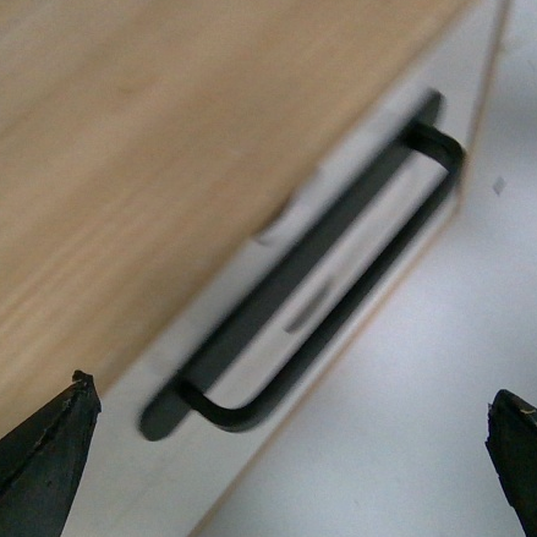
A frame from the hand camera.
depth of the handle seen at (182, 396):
19.0 centimeters
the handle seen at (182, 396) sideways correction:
left by 3.1 centimeters
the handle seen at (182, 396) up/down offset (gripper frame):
down by 6.4 centimeters
